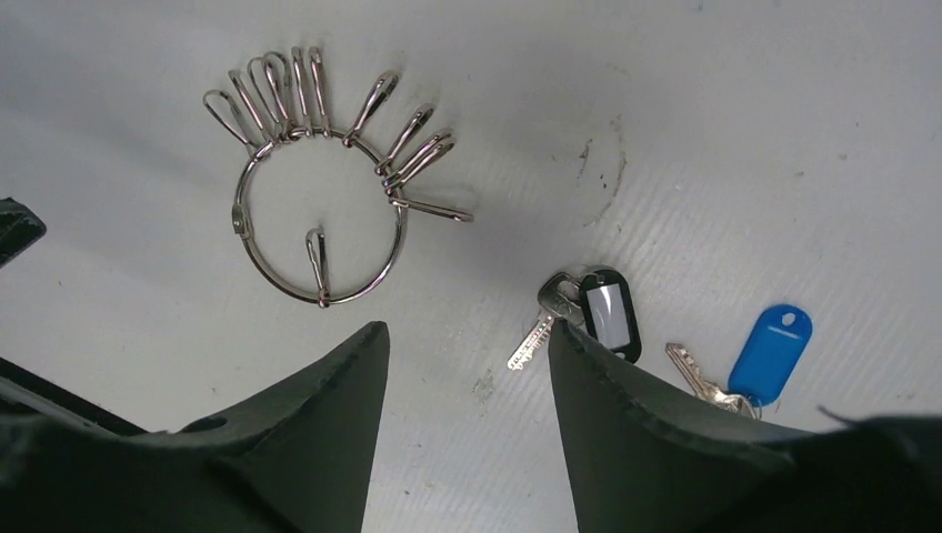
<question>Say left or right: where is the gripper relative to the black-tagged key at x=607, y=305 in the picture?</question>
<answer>left</answer>
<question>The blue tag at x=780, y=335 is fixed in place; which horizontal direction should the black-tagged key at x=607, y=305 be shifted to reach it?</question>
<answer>right</answer>
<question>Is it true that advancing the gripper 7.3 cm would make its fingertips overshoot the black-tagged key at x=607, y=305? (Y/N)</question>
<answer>Y</answer>
